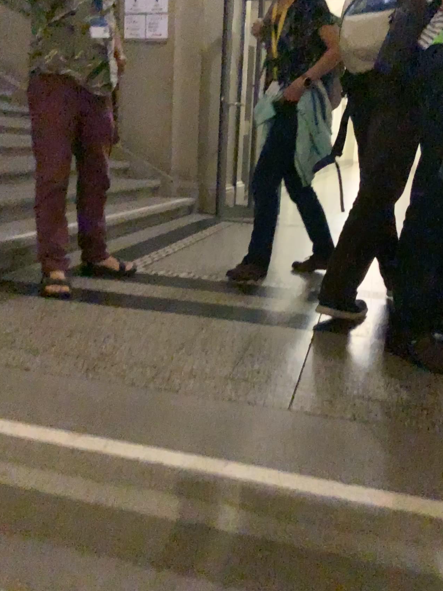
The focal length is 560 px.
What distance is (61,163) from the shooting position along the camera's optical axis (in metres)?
2.47

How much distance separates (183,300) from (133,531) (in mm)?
1259

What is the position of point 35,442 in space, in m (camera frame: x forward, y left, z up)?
(1.30, 0.42, -0.33)

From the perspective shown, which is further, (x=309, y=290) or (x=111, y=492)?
(x=309, y=290)

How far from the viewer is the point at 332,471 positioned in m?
1.19

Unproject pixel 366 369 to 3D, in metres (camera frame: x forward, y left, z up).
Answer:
(1.74, -0.45, -0.23)

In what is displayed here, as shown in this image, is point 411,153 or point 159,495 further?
point 411,153

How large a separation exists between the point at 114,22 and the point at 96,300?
3.95 feet

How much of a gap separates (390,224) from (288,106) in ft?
3.30

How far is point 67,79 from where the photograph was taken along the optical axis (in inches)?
92.8

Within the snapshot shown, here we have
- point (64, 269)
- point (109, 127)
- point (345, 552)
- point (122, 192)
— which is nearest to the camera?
point (345, 552)

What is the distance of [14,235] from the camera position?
307 cm

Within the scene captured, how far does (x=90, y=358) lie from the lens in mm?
1714

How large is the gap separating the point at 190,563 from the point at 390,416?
2.03 feet

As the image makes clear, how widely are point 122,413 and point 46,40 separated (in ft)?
5.54

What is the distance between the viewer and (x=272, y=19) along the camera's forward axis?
2.71 metres

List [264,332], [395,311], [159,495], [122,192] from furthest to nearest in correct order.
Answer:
[122,192] > [264,332] > [395,311] > [159,495]

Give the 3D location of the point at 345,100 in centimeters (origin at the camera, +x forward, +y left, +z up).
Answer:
(258, -58, 91)

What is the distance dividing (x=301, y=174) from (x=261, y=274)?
1.81 ft

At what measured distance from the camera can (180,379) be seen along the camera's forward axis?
5.28ft

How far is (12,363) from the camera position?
1.65m

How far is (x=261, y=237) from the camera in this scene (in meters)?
2.90
